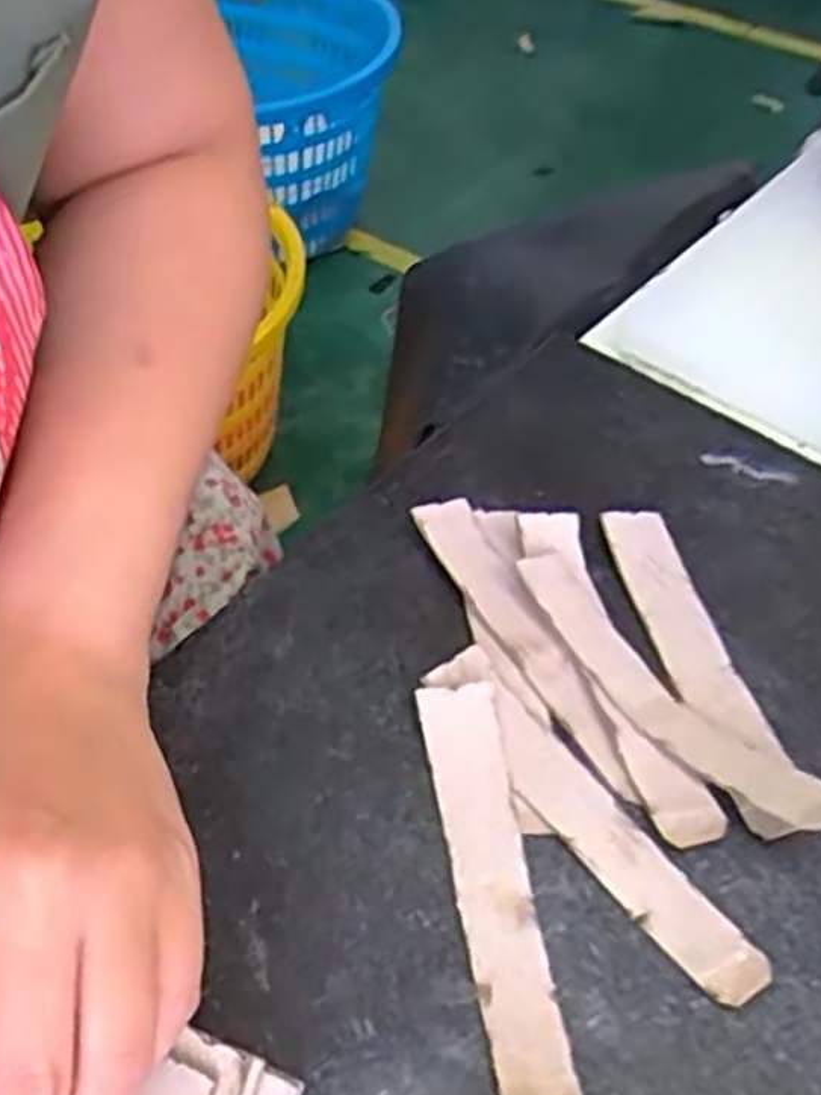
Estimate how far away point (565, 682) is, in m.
0.32
